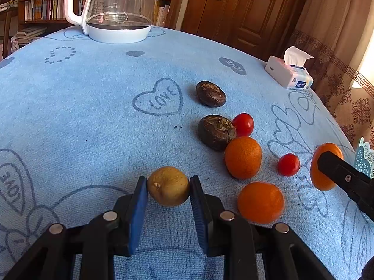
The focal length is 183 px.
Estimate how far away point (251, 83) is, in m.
0.322
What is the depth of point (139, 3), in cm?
29.8
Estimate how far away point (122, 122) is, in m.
0.179
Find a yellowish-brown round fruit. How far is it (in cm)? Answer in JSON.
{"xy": [168, 186], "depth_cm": 10.8}
